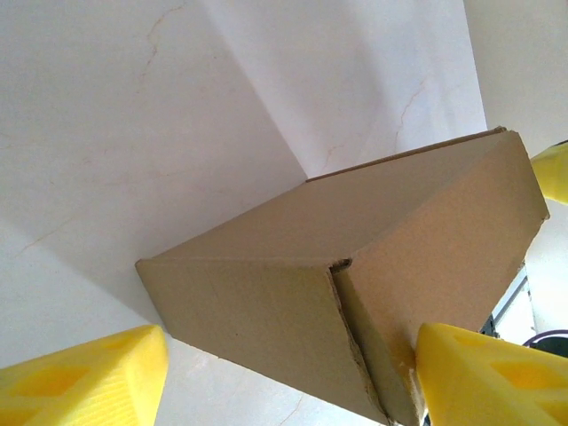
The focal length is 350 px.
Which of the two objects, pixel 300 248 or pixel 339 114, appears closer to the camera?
pixel 300 248

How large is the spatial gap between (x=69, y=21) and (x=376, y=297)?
0.210 meters

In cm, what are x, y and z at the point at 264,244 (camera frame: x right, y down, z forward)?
(-0.7, 1.2, 13.3)

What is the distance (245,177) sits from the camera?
0.825 ft

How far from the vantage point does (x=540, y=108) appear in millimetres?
580

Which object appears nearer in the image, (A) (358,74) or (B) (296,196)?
(B) (296,196)

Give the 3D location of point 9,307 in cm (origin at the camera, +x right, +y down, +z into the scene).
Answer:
(-12.7, 4.4, 15.9)

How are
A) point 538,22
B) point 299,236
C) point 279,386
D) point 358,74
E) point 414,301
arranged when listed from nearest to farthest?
point 414,301 → point 299,236 → point 279,386 → point 358,74 → point 538,22

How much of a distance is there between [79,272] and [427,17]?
0.511m

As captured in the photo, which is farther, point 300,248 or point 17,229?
point 17,229

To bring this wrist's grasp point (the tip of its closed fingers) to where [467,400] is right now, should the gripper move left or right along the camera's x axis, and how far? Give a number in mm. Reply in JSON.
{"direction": "right", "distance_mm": 34}

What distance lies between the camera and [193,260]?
0.488ft

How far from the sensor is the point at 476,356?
0.231ft

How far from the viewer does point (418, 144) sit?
42.3 centimetres

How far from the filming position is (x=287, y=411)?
0.259 metres

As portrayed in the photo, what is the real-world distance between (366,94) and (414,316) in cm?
30.6

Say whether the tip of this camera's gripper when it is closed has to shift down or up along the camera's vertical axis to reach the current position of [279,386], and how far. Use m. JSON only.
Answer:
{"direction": "down", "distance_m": 0.093}

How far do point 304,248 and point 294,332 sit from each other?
0.026 metres

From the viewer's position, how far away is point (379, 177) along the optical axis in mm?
185

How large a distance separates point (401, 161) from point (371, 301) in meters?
0.135

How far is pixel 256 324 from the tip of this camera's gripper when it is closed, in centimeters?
3.2

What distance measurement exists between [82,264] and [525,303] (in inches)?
28.56

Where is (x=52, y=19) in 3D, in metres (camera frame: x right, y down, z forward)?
(-0.121, -0.101, 0.180)

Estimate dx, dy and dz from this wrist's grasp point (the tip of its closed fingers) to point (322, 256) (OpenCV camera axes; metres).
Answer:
(0.009, -0.023, 0.002)

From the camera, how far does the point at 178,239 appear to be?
8.46 inches

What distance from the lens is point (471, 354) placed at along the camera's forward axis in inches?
2.81

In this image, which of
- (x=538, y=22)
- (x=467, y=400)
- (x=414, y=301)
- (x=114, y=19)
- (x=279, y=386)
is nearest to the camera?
(x=467, y=400)
